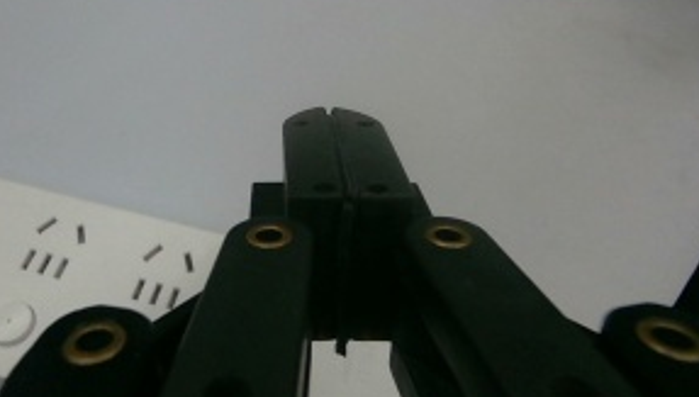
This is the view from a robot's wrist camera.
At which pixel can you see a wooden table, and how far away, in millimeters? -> I can't spot any wooden table.
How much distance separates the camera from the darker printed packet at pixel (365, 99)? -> I can't answer that: there isn't a darker printed packet in the photo.
Is the separation between point (407, 235) and the camera under 38 millimeters? Write 1 for yes and 0 for no. -> 0
Estimate the distance from the camera to the white power strip at pixel (6, 271). -> 177 millimeters
